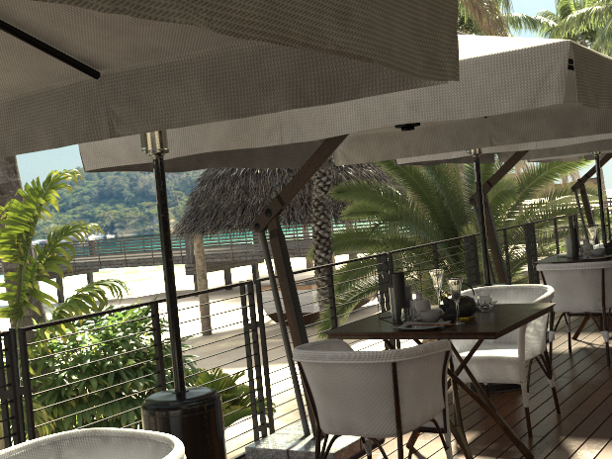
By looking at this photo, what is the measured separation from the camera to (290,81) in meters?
2.38

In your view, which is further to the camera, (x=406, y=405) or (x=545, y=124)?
(x=545, y=124)

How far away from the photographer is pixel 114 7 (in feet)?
3.64

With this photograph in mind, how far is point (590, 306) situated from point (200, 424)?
165 inches

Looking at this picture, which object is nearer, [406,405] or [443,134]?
[406,405]

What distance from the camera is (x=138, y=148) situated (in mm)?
4013

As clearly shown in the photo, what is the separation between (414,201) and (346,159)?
8.59 meters

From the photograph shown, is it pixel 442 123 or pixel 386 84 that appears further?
pixel 442 123

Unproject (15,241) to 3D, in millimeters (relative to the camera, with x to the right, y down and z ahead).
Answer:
(-3189, 135, 9633)

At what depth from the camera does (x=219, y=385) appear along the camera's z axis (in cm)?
1080

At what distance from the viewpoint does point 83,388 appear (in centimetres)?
1016

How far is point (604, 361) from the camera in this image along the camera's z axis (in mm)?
6730

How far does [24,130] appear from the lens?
2963 millimetres

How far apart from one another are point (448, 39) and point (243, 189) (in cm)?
2139

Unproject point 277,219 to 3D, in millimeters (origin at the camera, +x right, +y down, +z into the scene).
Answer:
(-166, -60, 5071)

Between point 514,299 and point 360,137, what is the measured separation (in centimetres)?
155

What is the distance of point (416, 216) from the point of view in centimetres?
1345

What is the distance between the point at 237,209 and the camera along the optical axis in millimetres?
23407

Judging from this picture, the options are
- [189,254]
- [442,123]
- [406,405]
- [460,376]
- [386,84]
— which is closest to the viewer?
[386,84]

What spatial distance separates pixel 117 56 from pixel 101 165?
1599mm

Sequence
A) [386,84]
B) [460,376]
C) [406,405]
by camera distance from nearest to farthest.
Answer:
[386,84] → [406,405] → [460,376]

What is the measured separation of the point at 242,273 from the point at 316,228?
41.5 metres

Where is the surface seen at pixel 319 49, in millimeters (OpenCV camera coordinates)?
(24, -317, 1544)
